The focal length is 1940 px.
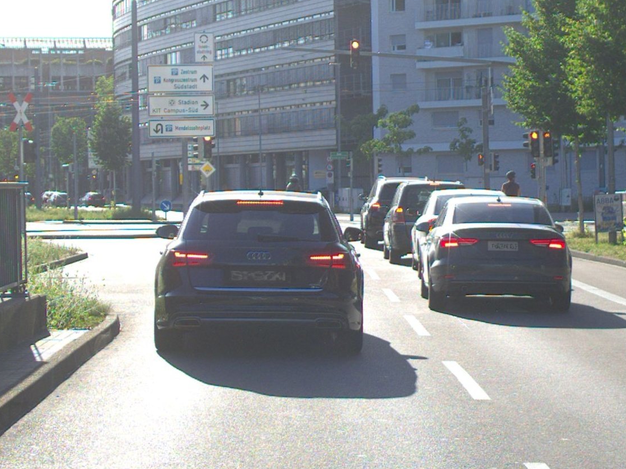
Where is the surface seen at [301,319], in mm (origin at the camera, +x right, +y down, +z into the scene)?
(-93, 697, 15913)

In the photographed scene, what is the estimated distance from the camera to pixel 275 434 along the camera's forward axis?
463 inches

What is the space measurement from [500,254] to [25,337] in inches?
332

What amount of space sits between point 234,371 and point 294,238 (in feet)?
4.08

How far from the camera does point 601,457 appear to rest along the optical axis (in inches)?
435

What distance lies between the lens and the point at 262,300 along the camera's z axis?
15850 mm

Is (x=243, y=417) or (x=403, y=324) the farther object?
(x=403, y=324)

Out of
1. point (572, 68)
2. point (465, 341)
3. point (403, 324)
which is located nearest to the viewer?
point (465, 341)

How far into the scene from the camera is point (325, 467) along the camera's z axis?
419 inches

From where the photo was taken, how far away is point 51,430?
11.9 meters

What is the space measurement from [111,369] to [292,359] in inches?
74.3

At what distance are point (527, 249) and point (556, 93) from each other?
26530mm

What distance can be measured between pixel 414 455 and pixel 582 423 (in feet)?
6.49

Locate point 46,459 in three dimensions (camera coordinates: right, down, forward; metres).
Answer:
(-1.46, 1.23, 10.62)

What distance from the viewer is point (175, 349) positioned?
1665 cm

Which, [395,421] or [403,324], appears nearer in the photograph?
[395,421]

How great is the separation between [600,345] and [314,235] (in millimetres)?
4202

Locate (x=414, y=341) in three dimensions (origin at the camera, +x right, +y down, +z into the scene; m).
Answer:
(1.01, 1.06, 19.28)

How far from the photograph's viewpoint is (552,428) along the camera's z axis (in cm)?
1235

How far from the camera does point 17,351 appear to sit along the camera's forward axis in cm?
1542

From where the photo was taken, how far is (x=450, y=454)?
11.1 meters

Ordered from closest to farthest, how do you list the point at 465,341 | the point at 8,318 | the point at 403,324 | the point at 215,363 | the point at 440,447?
the point at 440,447 → the point at 8,318 → the point at 215,363 → the point at 465,341 → the point at 403,324

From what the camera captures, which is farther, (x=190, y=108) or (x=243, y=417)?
(x=190, y=108)
